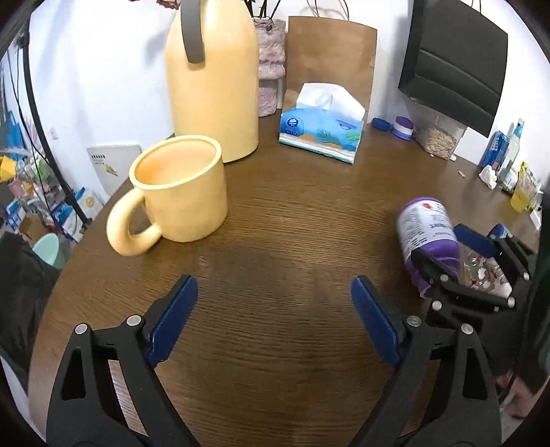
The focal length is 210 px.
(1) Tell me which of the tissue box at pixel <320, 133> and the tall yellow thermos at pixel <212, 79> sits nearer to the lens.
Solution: The tall yellow thermos
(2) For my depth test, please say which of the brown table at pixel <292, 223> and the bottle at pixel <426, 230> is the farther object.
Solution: The brown table
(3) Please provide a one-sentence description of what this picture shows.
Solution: A brown wooden table holds a pale yellow mug, a tall yellow vessel, a blue tissue package and various other items, with black robotic grippers visible at the bottom and on the right.
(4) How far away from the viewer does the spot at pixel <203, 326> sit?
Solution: 5.9 in
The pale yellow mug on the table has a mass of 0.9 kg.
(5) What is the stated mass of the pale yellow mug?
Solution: 0.9 kg
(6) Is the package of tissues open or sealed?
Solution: Open, with a tissue protruding
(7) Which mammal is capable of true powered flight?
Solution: The bat is the only mammal capable of true powered flight.
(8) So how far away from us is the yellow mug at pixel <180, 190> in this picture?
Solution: 6.3 in
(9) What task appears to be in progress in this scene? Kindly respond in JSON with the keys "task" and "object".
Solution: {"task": "grasping or handling an object with a robotic gripper", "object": "purple and white rounded item"}
